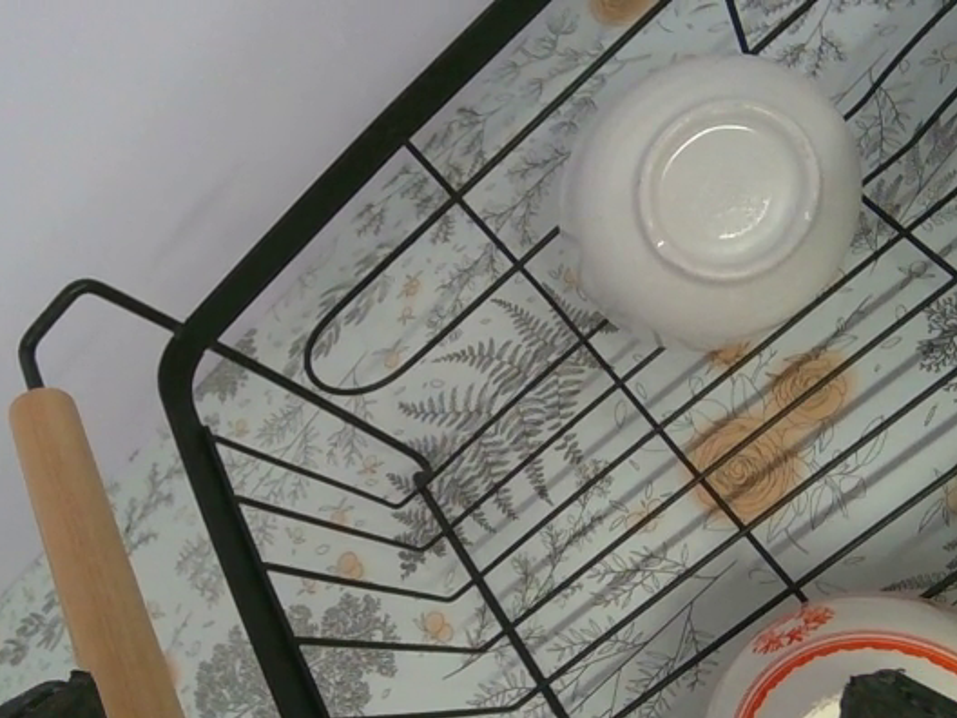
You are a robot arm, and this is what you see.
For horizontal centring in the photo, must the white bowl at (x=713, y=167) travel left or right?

left

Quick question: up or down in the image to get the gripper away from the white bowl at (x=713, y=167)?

down

